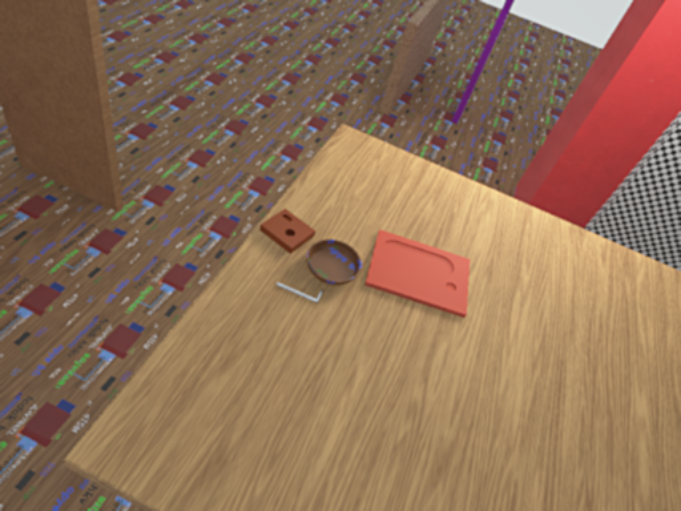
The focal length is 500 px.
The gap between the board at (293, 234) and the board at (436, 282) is 10.4 cm.
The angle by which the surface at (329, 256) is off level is 1 degree.
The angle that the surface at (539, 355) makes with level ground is 0 degrees.
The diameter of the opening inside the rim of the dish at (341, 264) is 8.4 cm.
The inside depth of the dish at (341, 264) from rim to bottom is 1.6 cm.
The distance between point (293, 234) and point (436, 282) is 25.2 cm.
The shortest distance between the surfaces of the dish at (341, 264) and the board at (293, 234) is 2.0 cm.
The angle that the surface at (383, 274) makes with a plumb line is 90 degrees.
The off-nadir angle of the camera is 44 degrees.
